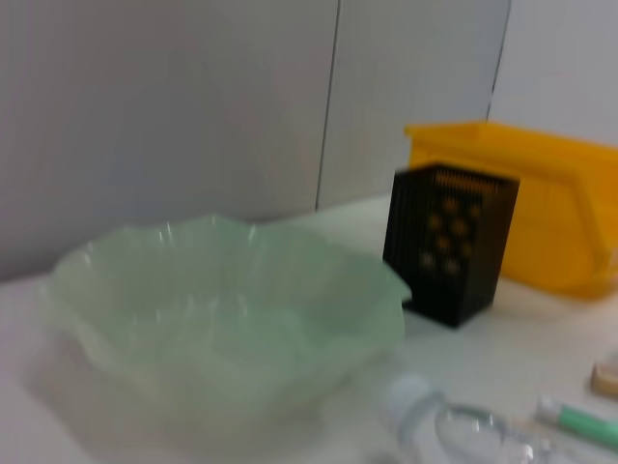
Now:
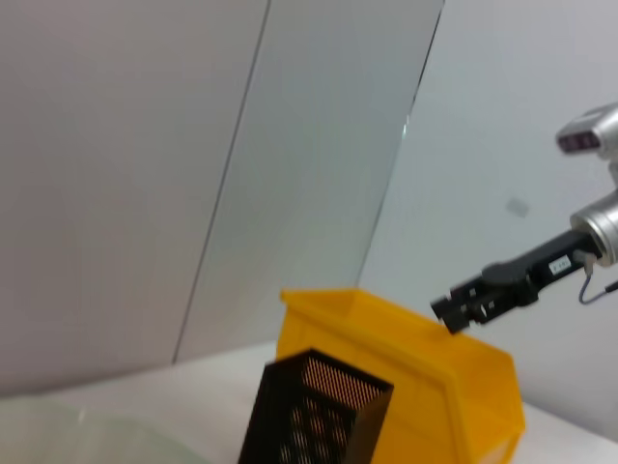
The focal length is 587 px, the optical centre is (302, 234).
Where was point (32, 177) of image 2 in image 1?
[177, 40]
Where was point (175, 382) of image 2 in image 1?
[320, 222]
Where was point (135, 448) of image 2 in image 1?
[297, 247]
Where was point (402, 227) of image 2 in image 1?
[526, 65]
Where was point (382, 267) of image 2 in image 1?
[509, 110]
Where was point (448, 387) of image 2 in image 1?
[577, 180]
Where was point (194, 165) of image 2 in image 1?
[309, 18]
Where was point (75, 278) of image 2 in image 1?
[225, 132]
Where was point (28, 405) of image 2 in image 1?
[209, 220]
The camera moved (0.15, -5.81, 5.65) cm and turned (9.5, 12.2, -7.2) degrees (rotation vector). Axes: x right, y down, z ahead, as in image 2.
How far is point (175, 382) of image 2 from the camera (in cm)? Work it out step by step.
Match in image 1: (320, 222)
Lens distortion: small
Corrected for the turn = (320, 222) rotated by (-9.5, -12.2, 7.2) degrees = (189, 315)
Disparity in y = 315 − 382 = -67 px
Pixels from centre = 315 − 234 = 81 px
Depth = (focal length × move down − pixels from centre × move ahead) ÷ disparity = (587 × (-5.81) − 81 × 5.65) ÷ (-67) = (-3410.47 − 457.65) ÷ (-67) = -3868.12 ÷ (-67) = 57.7 cm
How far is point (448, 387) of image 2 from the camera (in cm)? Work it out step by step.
Match in image 1: (577, 180)
Lens distortion: small
Corrected for the turn = (577, 180) rotated by (-9.5, -12.2, 7.2) degrees = (435, 303)
Disparity in y = 303 − 387 = -84 px
Pixels from centre = 303 − 234 = 69 px
Depth = (focal length × move down − pixels from centre × move ahead) ÷ disparity = (587 × (-5.81) − 69 × 5.65) ÷ (-84) = (-3410.47 − 389.85) ÷ (-84) = -3800.32 ÷ (-84) = 45.2 cm
